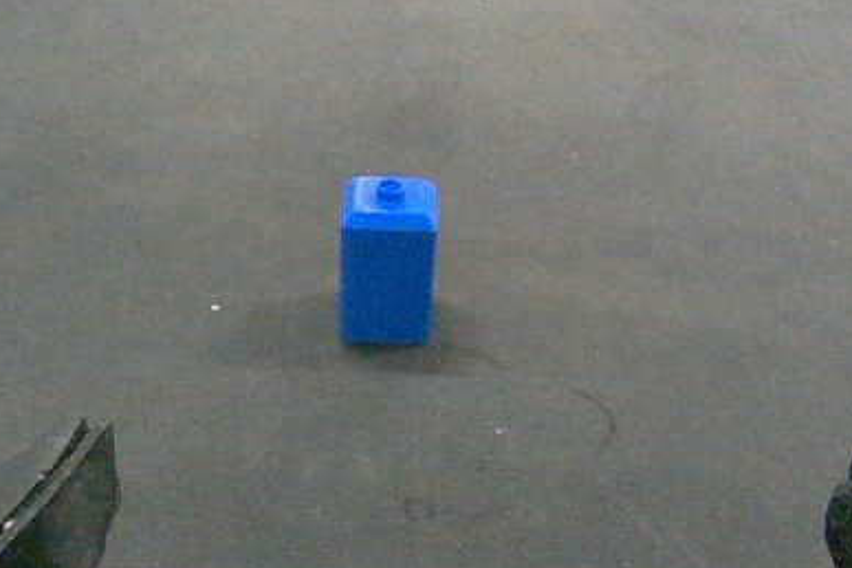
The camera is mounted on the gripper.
- Quick one: is the blue block seen at (392, 263) under 9 centimetres wide? Answer yes or no.
- Yes
- Length of the blue block seen at (392, 263)?
- Approximately 8.4 centimetres
